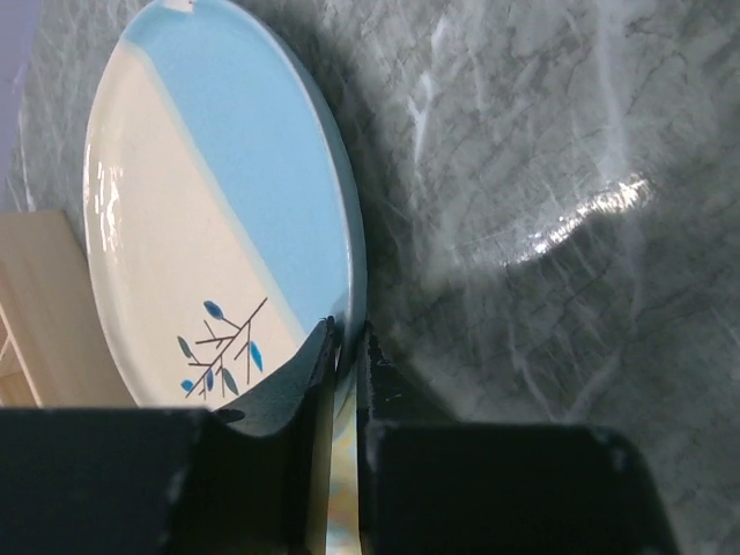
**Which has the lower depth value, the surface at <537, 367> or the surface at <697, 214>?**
surface at <697, 214>

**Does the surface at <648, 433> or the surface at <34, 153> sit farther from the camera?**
surface at <34, 153>

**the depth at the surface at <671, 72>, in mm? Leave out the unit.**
103

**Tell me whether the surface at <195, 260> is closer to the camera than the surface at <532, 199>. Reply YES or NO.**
NO

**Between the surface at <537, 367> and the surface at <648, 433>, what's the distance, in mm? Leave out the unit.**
32

